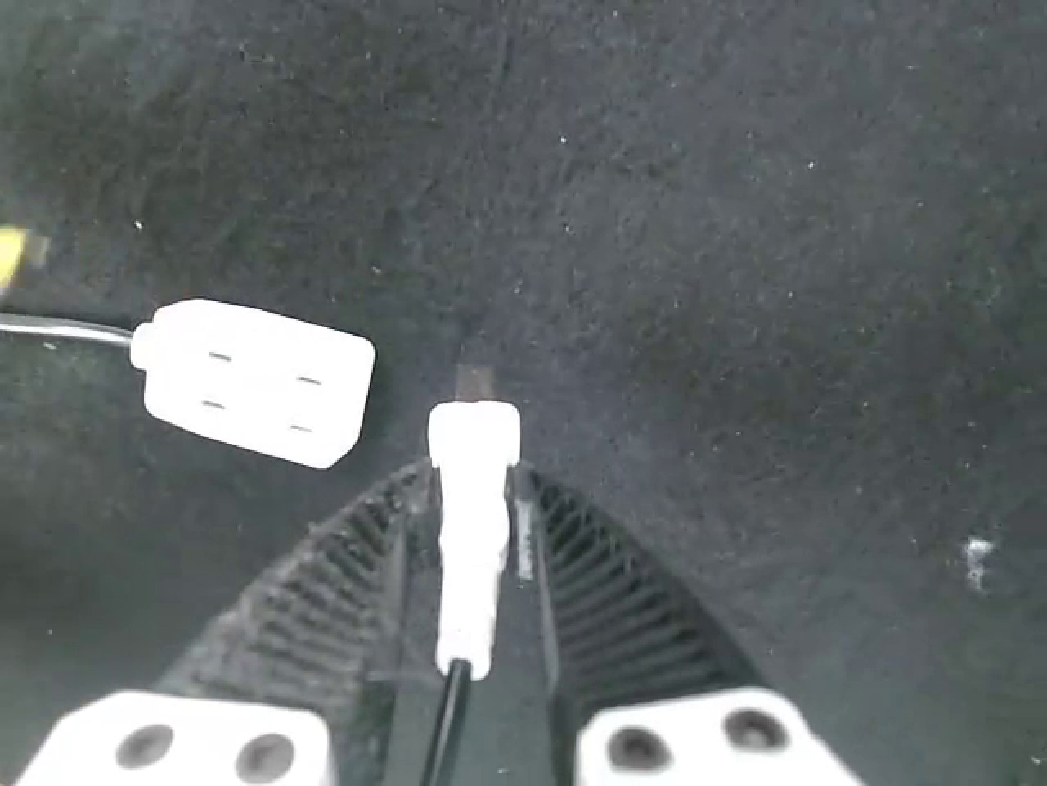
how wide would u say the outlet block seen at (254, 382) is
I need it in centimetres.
3.4 centimetres.
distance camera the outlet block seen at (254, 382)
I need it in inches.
7.2 inches.
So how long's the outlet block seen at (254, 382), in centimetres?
6.1 centimetres.
